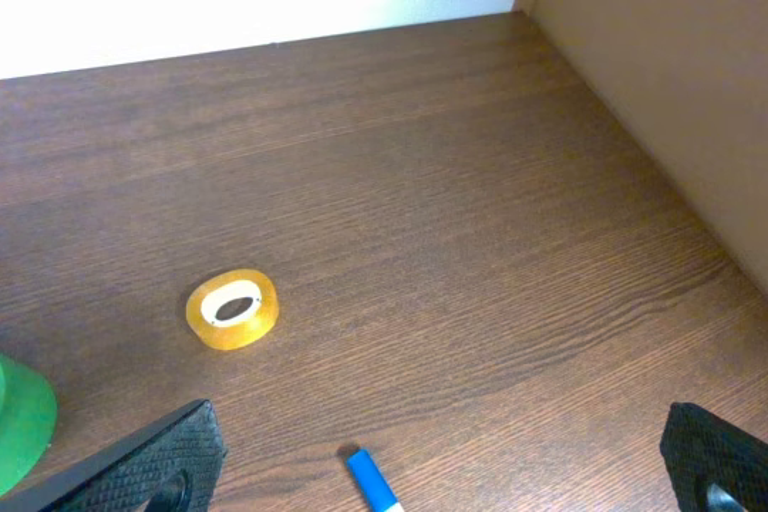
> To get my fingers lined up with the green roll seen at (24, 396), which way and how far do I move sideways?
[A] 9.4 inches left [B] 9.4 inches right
[A] 9.4 inches left
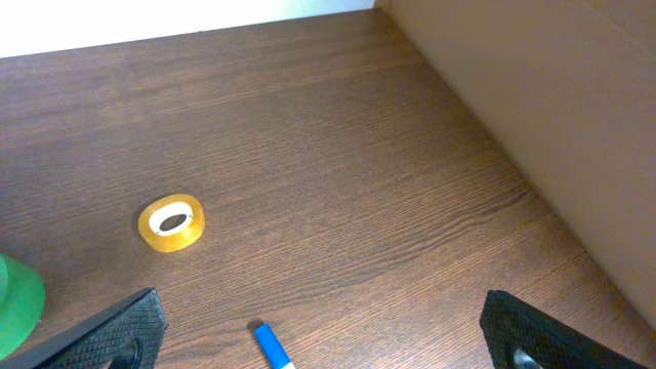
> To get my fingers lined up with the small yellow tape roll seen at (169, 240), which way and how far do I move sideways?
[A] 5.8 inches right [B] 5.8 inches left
[B] 5.8 inches left
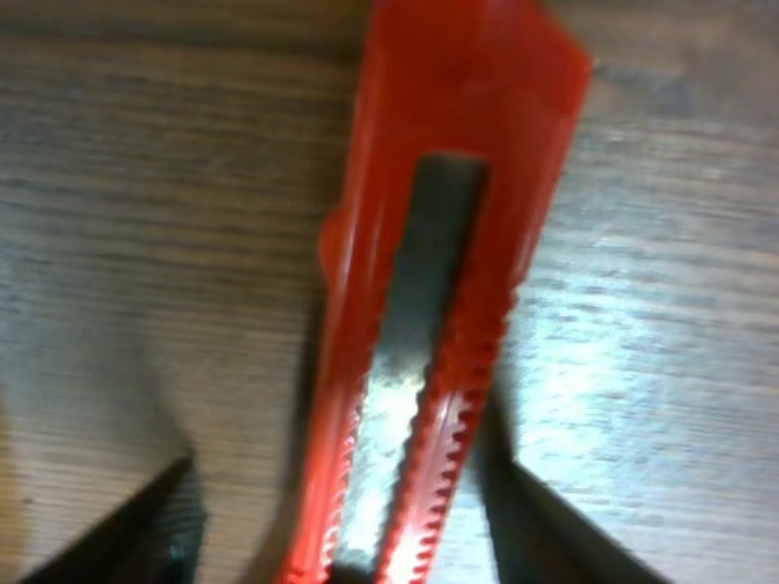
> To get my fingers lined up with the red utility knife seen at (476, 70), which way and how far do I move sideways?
0.6 inches right
